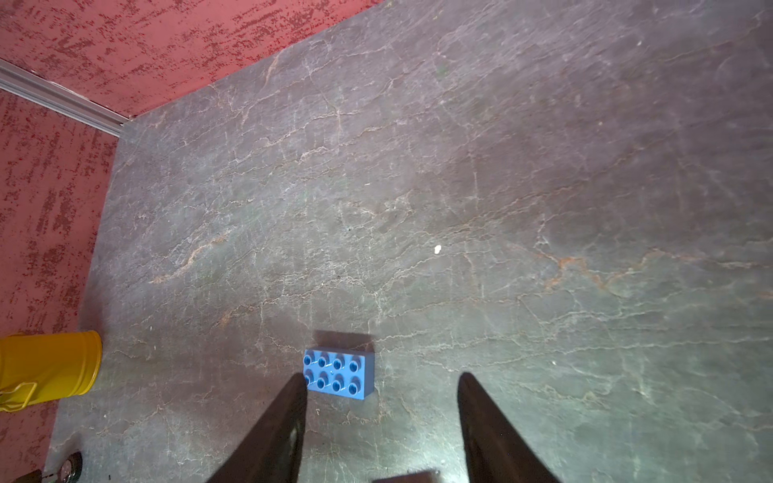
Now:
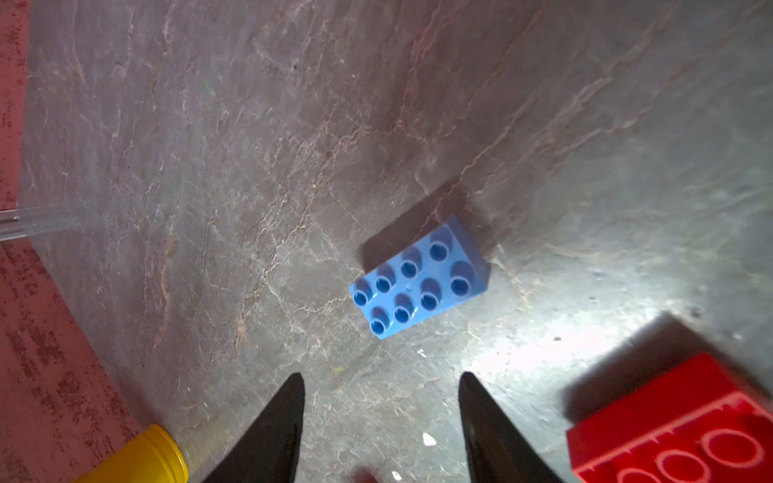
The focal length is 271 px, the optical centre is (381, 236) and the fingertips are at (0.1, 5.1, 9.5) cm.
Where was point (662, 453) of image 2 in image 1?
out of view
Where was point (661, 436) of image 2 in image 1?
out of view
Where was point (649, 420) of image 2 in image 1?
out of view
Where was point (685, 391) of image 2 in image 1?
out of view
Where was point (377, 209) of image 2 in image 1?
[343, 321]
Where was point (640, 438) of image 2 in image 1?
out of view
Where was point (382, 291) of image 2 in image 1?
[319, 364]
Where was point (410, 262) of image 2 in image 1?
[339, 361]
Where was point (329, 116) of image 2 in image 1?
[350, 262]
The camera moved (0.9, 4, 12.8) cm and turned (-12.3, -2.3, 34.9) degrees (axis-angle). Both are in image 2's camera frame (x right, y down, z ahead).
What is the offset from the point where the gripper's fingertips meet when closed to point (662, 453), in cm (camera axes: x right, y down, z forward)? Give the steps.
In image 1: out of view, so can't triangulate
Depth ≈ 9.9 cm
Right of the camera ≈ 10.3 cm
Down from the camera ≈ 7.4 cm
Offset = (right, down, depth) - fingertips = (10.3, 7.4, 9.9) - (0.1, 5.1, 9.5) = (10.2, 2.3, 0.4) cm
Would the fingertips close on that exact spot? no
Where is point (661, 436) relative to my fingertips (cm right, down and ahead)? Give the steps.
In image 1: out of view, so can't triangulate
Depth ≈ 10.0 cm
Right of the camera ≈ 10.3 cm
Down from the camera ≈ 6.9 cm
Offset = (right, down, depth) - fingertips = (10.3, 6.9, 10.0) - (0.1, 5.1, 9.5) = (10.2, 1.8, 0.5) cm
Would the fingertips close on that exact spot? no
